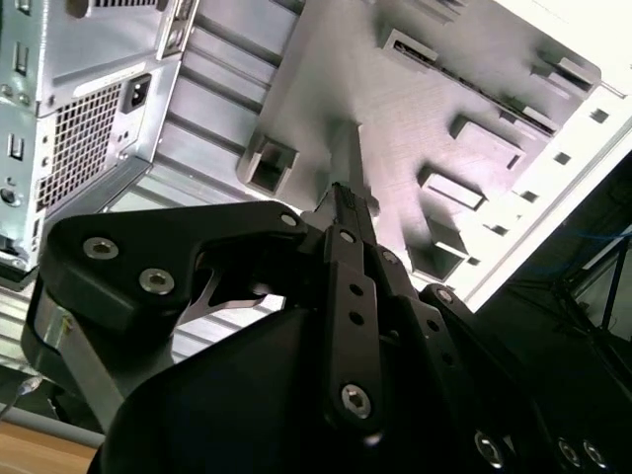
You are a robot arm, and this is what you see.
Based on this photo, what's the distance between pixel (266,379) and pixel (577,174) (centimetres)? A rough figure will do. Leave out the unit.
35
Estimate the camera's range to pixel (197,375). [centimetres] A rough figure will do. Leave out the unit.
6
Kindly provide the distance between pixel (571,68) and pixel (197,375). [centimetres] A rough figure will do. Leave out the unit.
30
